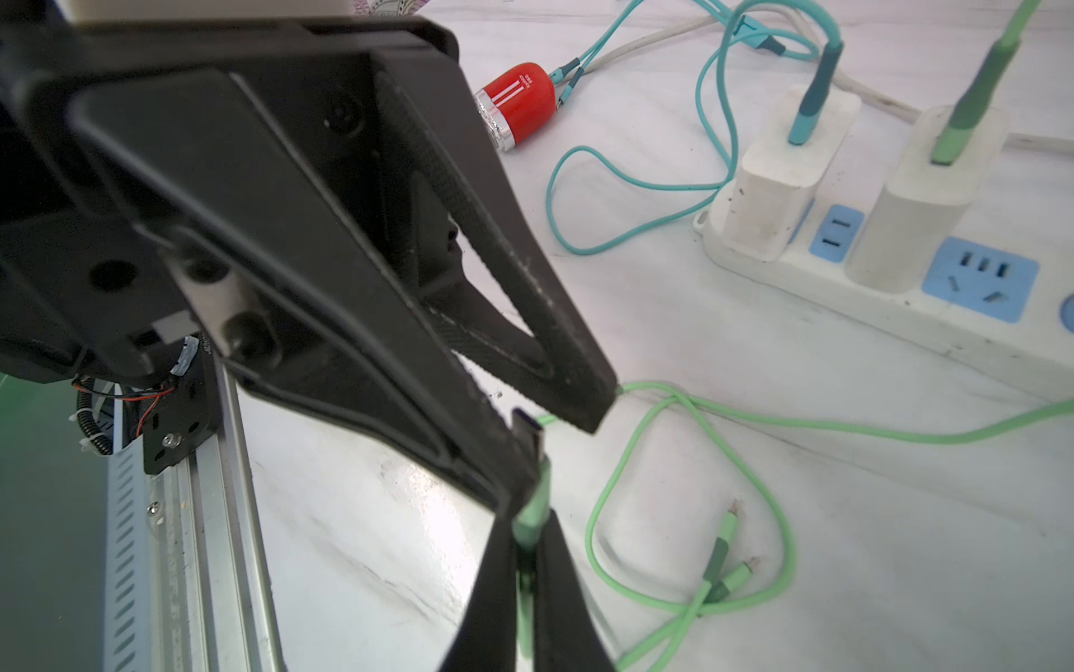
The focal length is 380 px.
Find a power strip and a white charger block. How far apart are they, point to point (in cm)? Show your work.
Power strip: at (956, 334), depth ≈ 17.2 cm
White charger block: at (781, 171), depth ≈ 16.4 cm
Gap across the image ≈ 10.9 cm
Depth gap = 17.2 - 16.4 = 0.8 cm
Total distance = sqrt(gap across the image^2 + depth gap^2) = sqrt(10.9^2 + 0.8^2) = 10.9 cm
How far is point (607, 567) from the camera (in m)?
0.197
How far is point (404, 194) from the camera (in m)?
0.087
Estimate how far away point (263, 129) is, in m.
0.056
